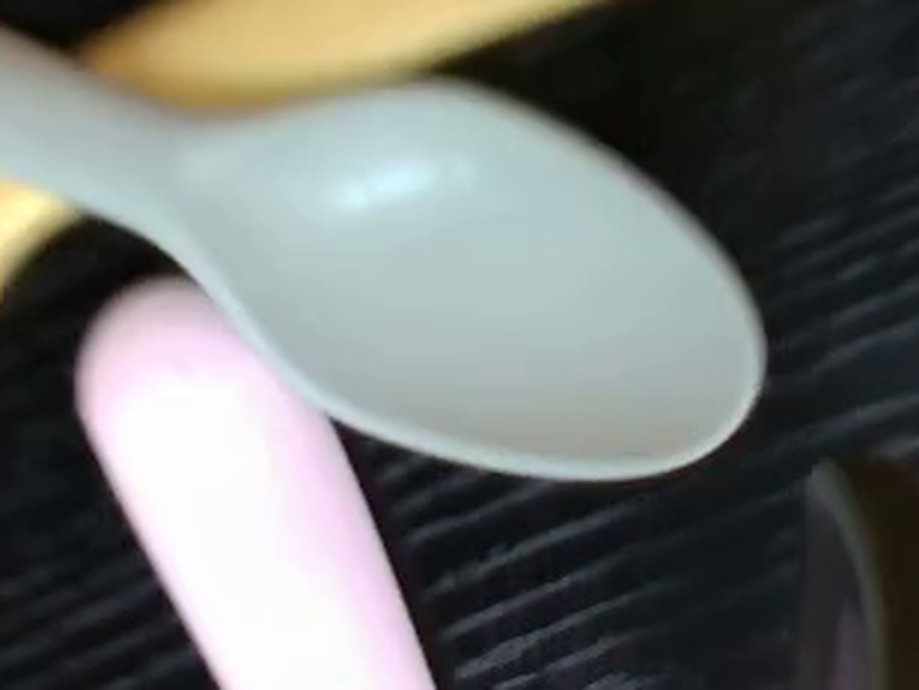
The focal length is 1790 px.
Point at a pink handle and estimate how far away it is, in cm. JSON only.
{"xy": [236, 483], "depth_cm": 17.7}
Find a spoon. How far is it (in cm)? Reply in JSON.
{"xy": [453, 269], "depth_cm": 17.4}
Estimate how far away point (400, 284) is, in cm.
17.5
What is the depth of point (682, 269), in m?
0.172
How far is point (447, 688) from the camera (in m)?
0.186
